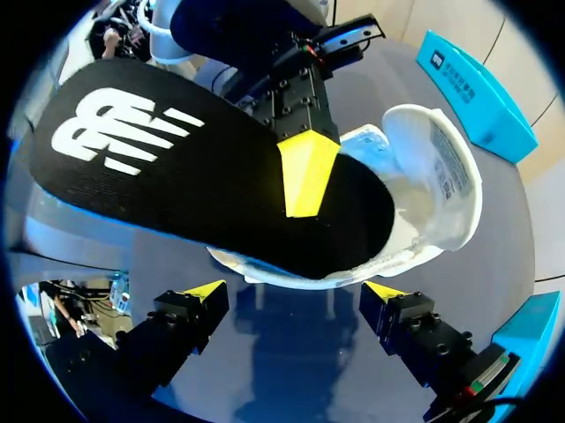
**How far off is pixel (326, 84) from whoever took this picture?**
10.9 inches.

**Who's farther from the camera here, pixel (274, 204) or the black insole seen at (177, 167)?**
Pixel (274, 204).

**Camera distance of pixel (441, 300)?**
6.8 inches.

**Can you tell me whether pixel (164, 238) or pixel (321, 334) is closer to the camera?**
Pixel (321, 334).

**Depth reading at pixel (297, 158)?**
3.2 inches.

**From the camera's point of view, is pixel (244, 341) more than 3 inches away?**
Yes.

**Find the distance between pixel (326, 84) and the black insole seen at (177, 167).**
13.2 inches.

